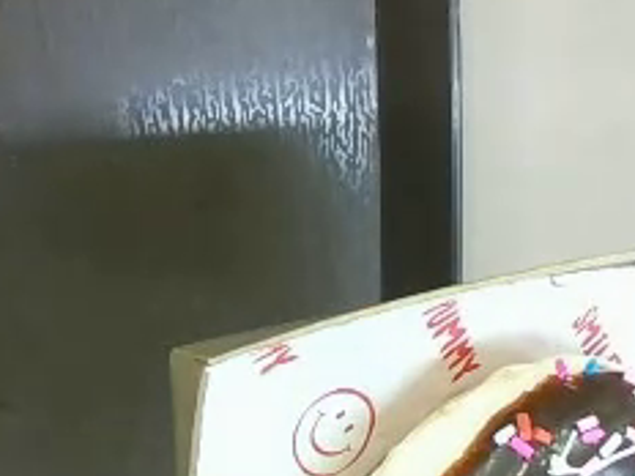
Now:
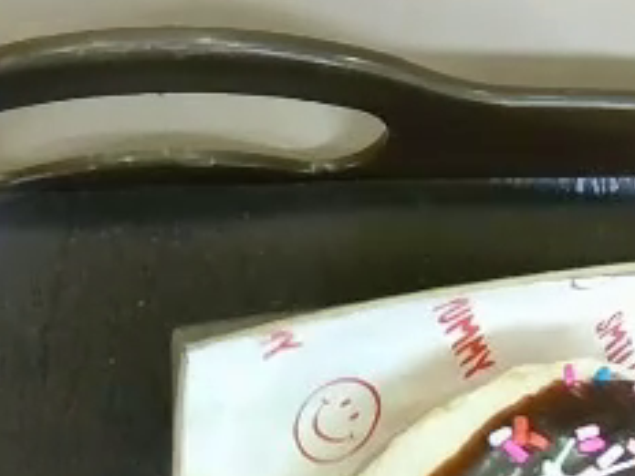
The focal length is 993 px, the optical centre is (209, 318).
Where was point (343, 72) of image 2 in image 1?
out of view
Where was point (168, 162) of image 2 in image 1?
out of view
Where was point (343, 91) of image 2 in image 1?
out of view
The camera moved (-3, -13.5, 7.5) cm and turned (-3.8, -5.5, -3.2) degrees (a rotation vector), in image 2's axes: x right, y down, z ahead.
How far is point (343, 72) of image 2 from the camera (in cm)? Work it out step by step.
In image 1: out of view, so can't triangulate
Estimated depth ≈ 15.8 cm
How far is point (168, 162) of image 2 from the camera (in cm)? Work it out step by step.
In image 1: out of view, so can't triangulate
Estimated depth ≈ 19.3 cm
